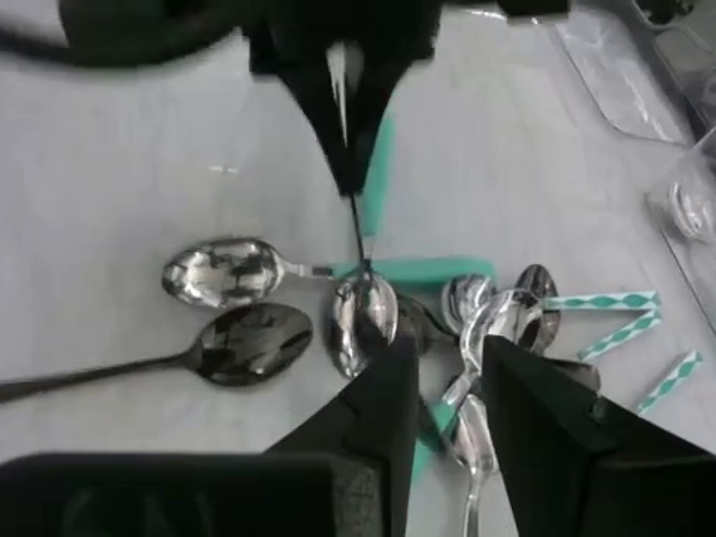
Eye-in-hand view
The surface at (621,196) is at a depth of 410 millimeters.
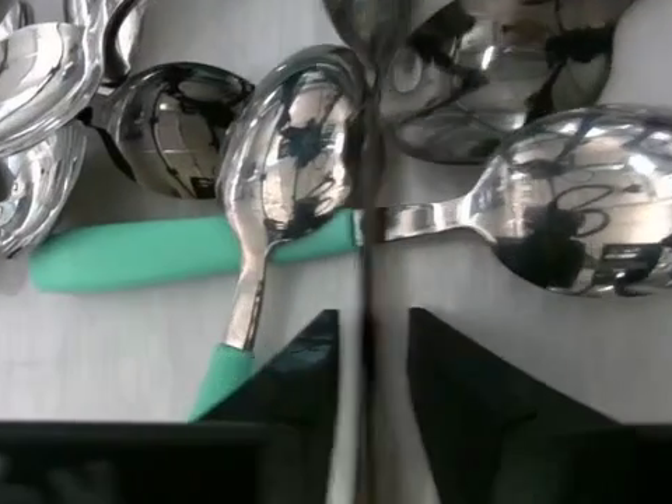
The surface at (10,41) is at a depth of 124 millimeters.
